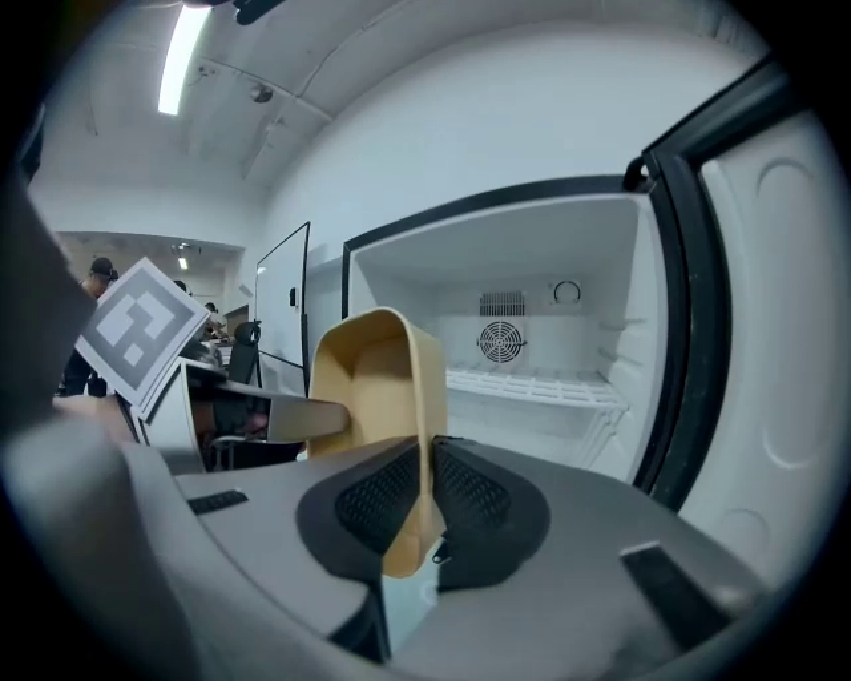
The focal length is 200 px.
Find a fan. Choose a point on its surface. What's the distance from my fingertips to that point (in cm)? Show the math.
Where the fingertips would meet: at (414, 432), depth ≈ 10.7 cm
Fan: at (501, 345), depth ≈ 37.4 cm
Forward = object depth - fingertip depth = 37.4 - 10.7 = 26.7 cm
Right of the fingertips ≈ 15.3 cm
Down from the fingertips ≈ -4.0 cm
Straight-line distance = sqrt(forward^2 + right^2 + down^2) = sqrt(26.7^2 + 15.3^2 + (-4.0)^2) = 31.0 cm
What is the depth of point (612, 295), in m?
0.20
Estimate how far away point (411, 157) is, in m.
0.82
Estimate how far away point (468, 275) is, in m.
0.38
